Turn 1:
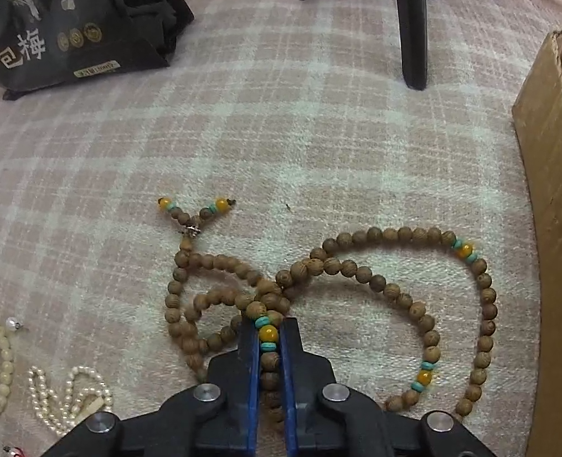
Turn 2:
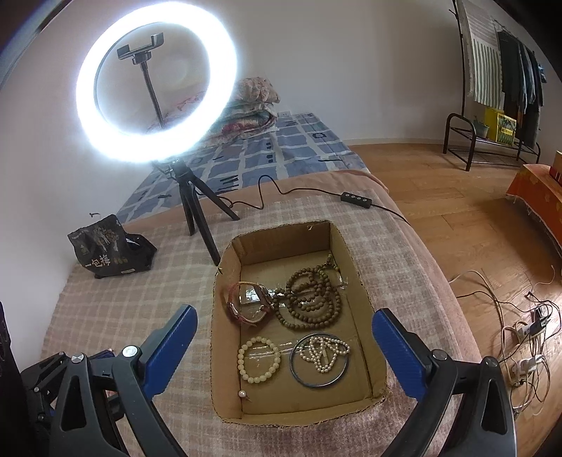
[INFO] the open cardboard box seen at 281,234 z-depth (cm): 34
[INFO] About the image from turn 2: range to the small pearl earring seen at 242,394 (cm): 21
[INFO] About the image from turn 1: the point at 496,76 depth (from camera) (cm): 17
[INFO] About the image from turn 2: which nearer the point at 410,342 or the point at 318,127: point at 410,342
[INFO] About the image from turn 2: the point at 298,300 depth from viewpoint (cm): 29
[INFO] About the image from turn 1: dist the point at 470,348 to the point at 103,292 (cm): 17
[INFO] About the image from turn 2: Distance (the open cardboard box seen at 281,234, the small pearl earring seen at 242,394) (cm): 24
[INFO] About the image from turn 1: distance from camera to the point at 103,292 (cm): 15
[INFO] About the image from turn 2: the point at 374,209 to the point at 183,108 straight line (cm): 103
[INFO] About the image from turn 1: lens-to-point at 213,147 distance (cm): 17
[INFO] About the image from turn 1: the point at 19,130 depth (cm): 22
